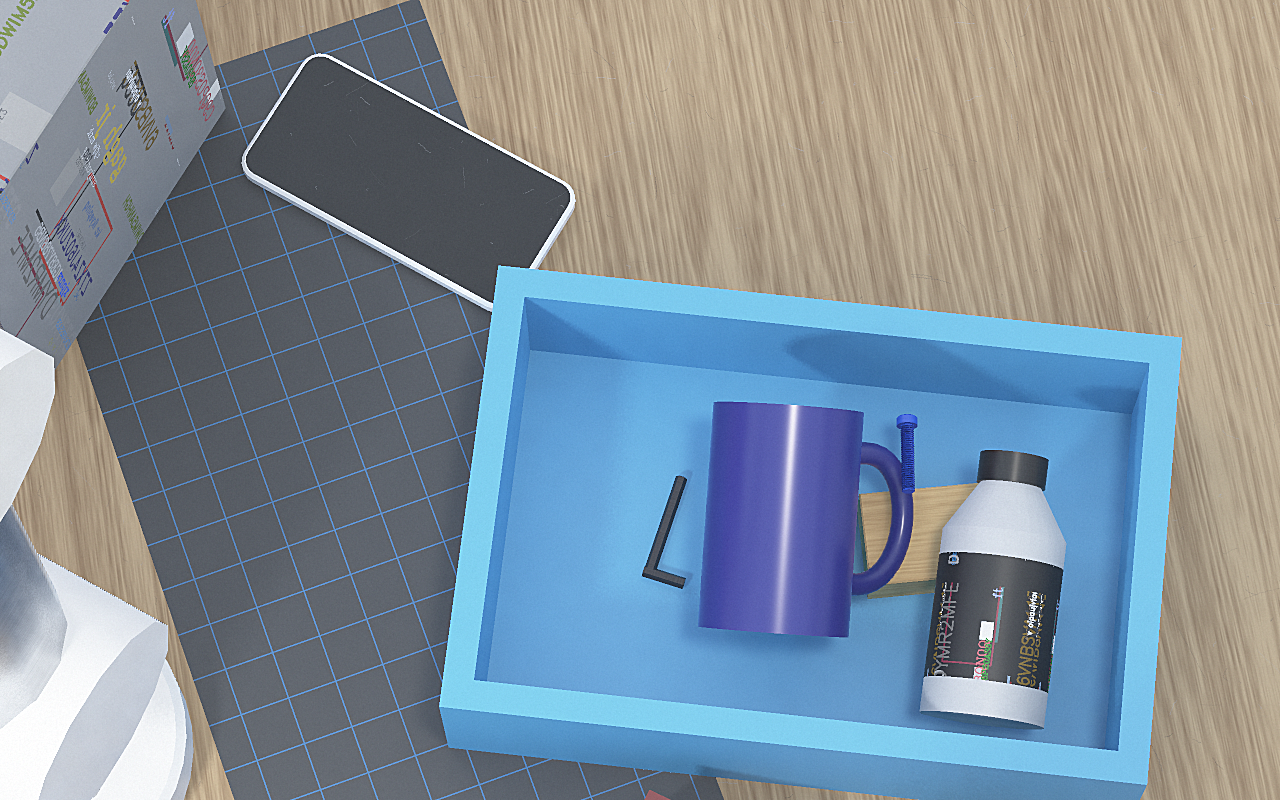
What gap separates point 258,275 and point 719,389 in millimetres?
218

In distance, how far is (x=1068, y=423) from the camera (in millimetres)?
1828

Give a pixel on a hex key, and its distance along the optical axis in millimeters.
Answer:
[662, 538], 1808 millimeters

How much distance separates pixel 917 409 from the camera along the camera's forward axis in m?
1.831

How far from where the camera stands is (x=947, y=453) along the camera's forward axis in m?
1.824

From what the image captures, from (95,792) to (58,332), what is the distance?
24.6 cm

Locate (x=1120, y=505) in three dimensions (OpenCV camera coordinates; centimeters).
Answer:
(21.5, 4.7, 181.6)

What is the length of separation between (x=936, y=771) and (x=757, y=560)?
4.65 inches

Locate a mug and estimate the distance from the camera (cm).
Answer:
(791, 519), 171.6 cm

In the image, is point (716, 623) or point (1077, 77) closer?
point (716, 623)

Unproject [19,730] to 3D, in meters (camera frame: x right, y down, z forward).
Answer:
(-0.243, 0.129, 1.586)

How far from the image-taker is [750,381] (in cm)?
183.6

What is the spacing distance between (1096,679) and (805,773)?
0.140 metres

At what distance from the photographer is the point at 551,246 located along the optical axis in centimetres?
185.8

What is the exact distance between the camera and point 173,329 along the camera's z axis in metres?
1.849

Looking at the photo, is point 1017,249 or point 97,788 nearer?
point 97,788

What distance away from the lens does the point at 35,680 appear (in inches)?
61.78

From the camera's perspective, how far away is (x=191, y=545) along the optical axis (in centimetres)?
181.7
